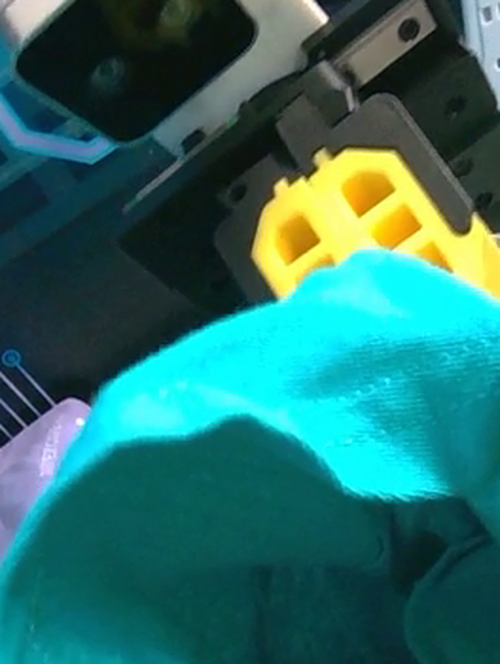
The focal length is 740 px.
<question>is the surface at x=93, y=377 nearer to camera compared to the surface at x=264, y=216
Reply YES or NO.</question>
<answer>NO</answer>
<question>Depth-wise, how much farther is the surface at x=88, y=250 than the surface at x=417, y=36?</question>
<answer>That's about 21.3 inches.</answer>
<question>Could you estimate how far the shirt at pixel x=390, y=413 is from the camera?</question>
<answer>That's 3.6 inches.</answer>
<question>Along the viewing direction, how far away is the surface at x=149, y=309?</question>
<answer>30.1 inches.</answer>
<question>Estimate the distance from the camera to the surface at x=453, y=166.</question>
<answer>Maybe 7.8 inches.</answer>
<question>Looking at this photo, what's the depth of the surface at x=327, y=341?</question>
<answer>3.7 inches from the camera.</answer>
